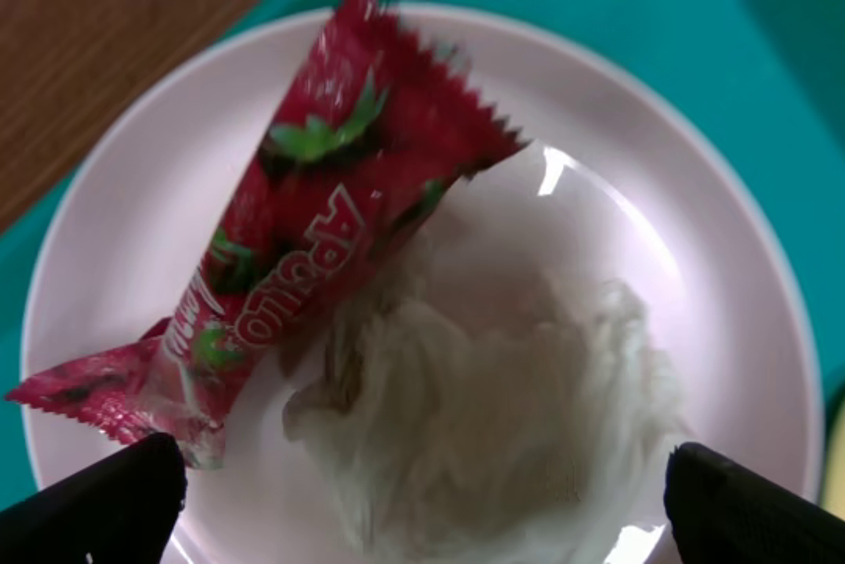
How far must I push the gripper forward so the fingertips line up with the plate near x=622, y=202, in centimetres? 4.4 cm
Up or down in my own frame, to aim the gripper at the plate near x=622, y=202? up
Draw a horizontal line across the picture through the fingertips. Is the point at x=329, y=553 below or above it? below
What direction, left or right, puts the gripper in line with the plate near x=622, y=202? right
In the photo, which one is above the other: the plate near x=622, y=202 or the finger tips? the plate near x=622, y=202
